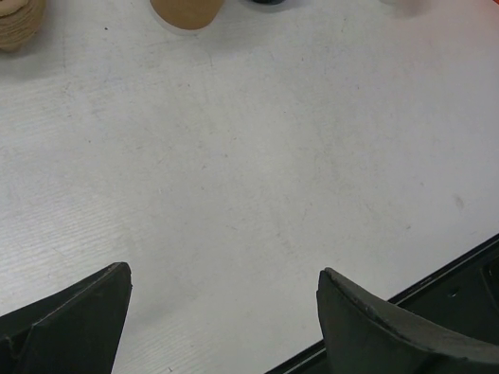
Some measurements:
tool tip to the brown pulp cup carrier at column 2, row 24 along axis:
6.8in.
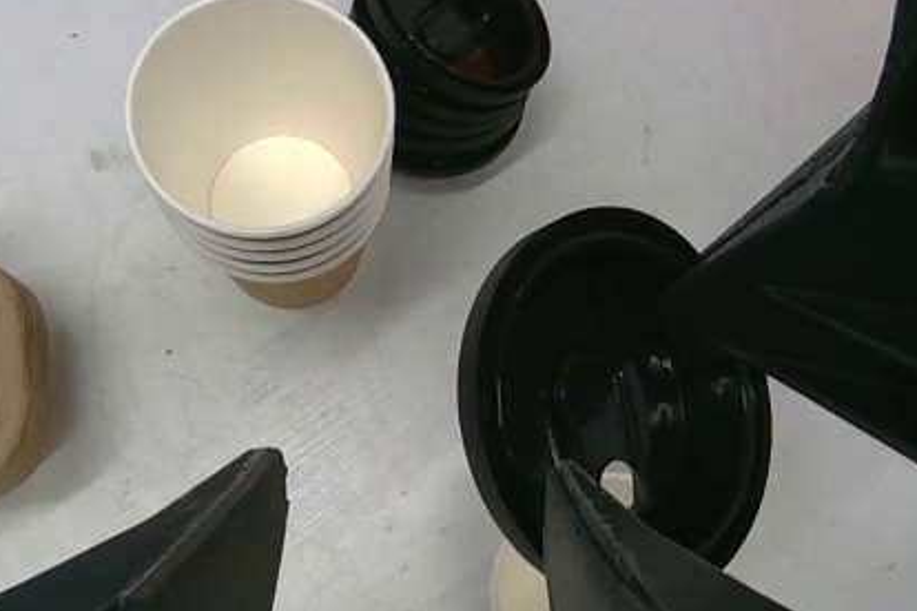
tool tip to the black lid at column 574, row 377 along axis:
2.1in.
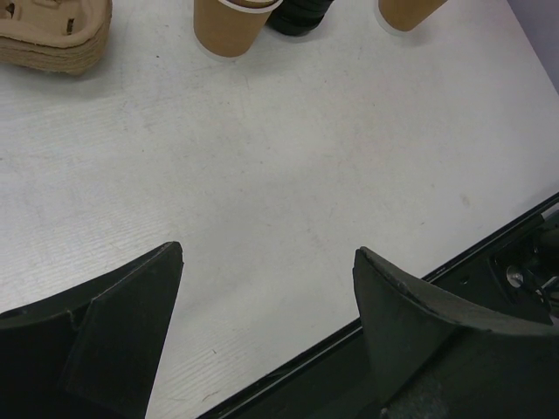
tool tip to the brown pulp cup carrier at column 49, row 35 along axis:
7.0in.
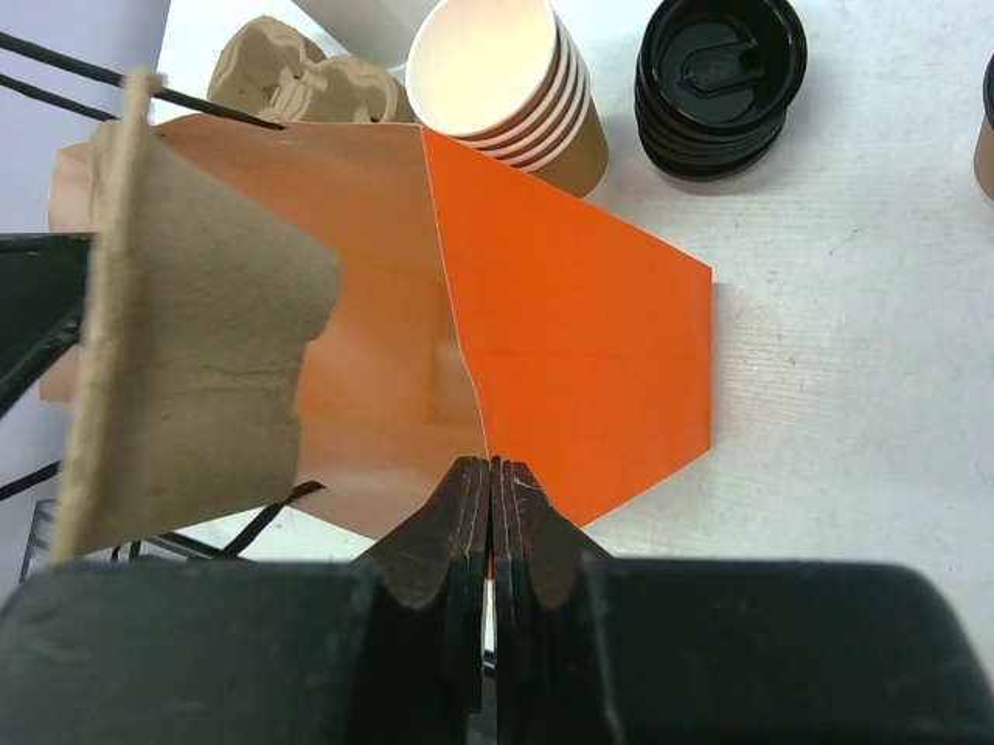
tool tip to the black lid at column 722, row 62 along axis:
10.9in.
